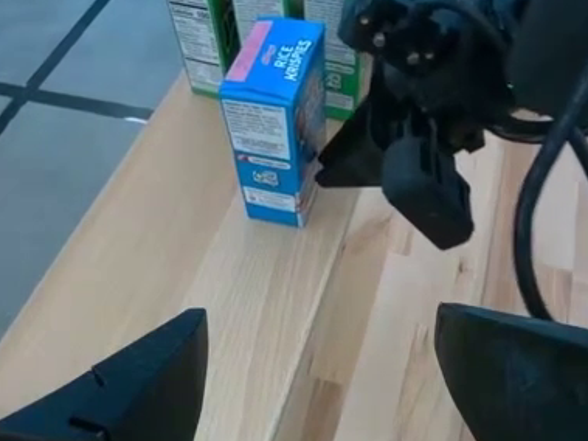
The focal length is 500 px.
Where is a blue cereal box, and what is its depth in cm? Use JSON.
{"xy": [273, 95], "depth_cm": 27.2}
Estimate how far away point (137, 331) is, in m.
0.332
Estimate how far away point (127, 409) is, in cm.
6.6
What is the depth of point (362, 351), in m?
0.463
